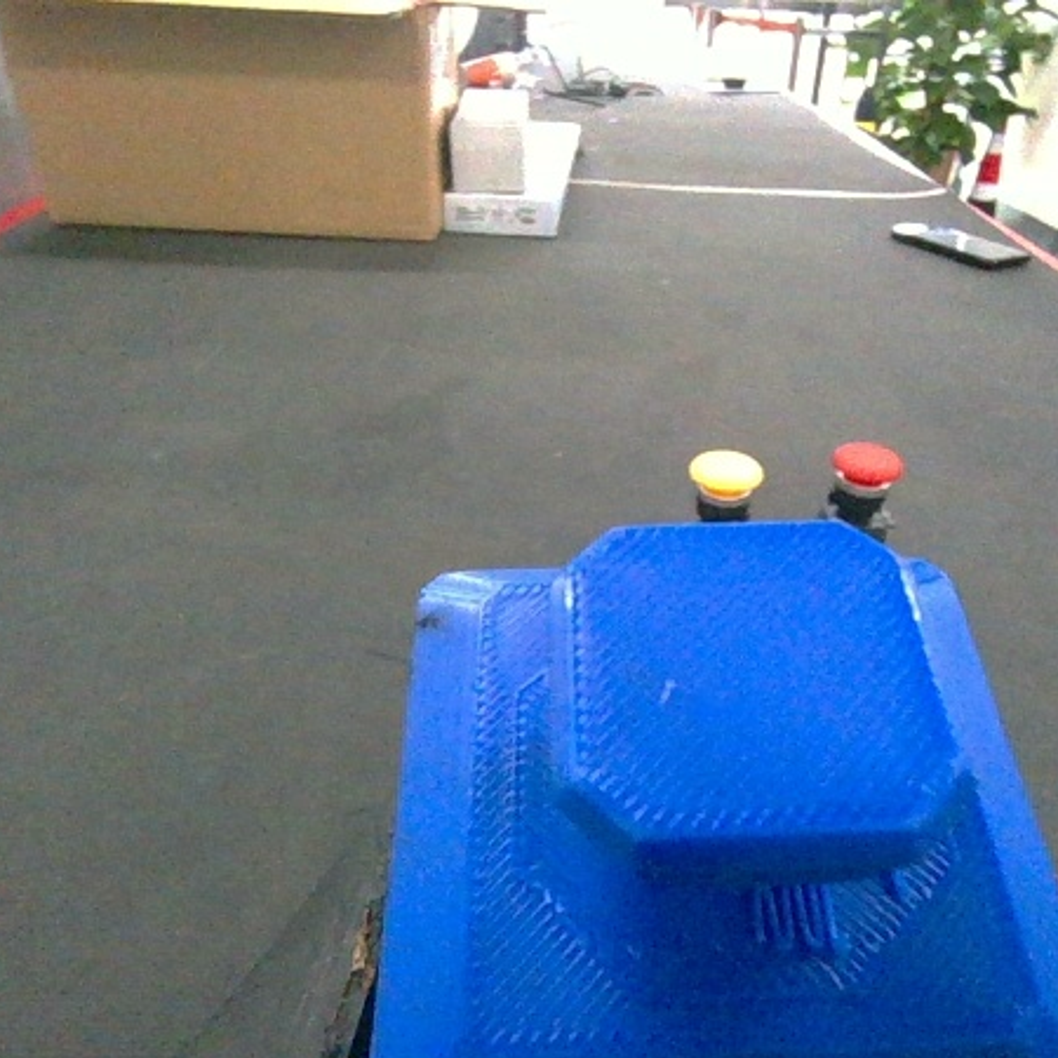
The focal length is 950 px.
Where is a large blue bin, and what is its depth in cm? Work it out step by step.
Position in the image: (614, 899)
Edge pixels: (398, 825), (1033, 825)
Apparent span = 1033 - 398 = 635 px
True span ≈ 4.7 cm
Distance = focal length × true span / apparent span = 950 × 4.7 / 635 = 7.0 cm
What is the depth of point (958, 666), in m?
0.07
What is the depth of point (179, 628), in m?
0.51
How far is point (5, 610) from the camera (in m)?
0.51
